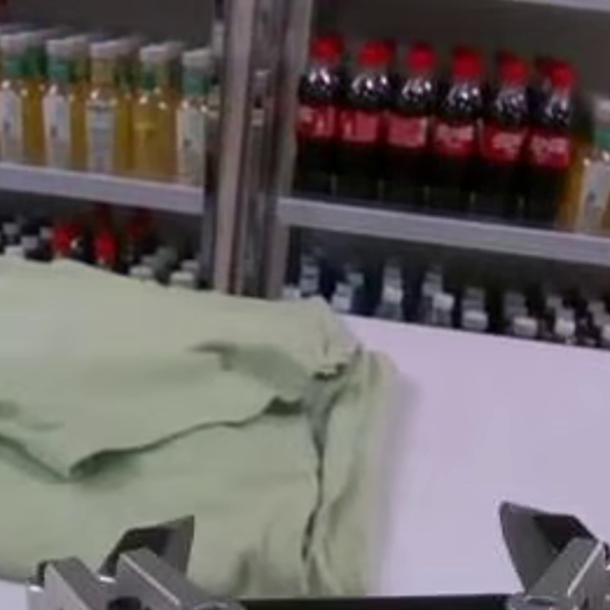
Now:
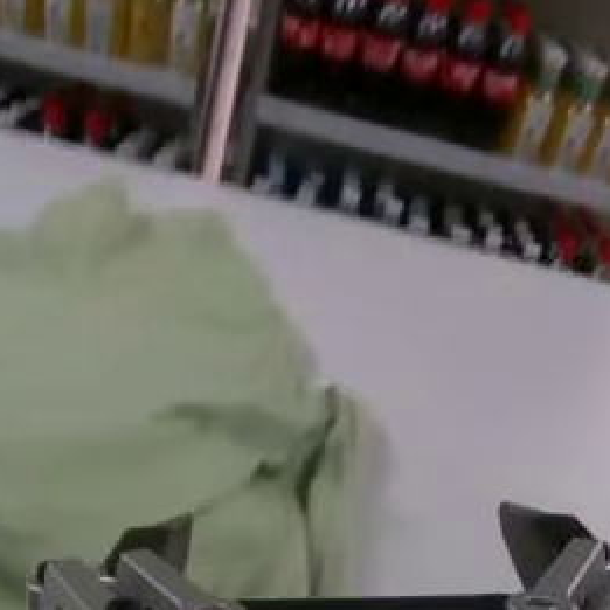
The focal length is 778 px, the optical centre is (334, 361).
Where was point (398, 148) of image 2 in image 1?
[441, 234]
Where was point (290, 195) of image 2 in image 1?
[326, 299]
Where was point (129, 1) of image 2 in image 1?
[131, 114]
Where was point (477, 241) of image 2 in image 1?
[546, 330]
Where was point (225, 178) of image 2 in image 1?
[246, 291]
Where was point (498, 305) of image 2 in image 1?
[570, 415]
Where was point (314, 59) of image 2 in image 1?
[335, 148]
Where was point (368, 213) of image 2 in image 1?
[414, 311]
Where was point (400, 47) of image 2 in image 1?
[430, 123]
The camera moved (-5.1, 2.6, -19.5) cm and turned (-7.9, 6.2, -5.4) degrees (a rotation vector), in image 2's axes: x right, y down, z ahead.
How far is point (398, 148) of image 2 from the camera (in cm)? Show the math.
Match in image 1: (441, 234)
Lens distortion: small
Without the rotation = (441, 234) rotated by (7.9, -6.2, 5.4) degrees = (375, 130)
Shift in x = 375 - 398 = -23 px
Pixels from centre = 375 - 334 = 41 px
Depth = (focal length * move right - pixels from centre * move ahead) / shift = (778 * (-5.1) - 41 * (-19.5)) / (-23) = (-3967.8 - (-799.5)) / (-23) = -3168.3 / (-23) = 137.8 cm
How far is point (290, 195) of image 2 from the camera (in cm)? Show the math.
Match in image 1: (326, 299)
Lens distortion: small
Without the rotation = (326, 299) rotated by (7.9, -6.2, 5.4) degrees = (252, 184)
Shift in x = 252 - 290 = -38 px
Pixels from centre = 252 - 334 = -82 px
Depth = (focal length * move right - pixels from centre * move ahead) / shift = (778 * (-5.1) - (-82) * (-19.5)) / (-38) = (-3967.8 - 1599) / (-38) = -5566.8 / (-38) = 146.5 cm
